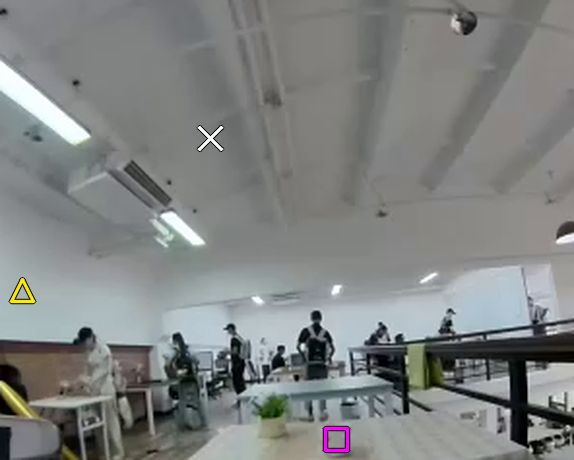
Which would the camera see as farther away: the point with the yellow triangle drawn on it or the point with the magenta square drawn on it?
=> point with the yellow triangle drawn on it
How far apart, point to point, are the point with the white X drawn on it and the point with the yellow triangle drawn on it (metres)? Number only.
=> 2.64
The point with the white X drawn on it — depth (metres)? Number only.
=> 3.21
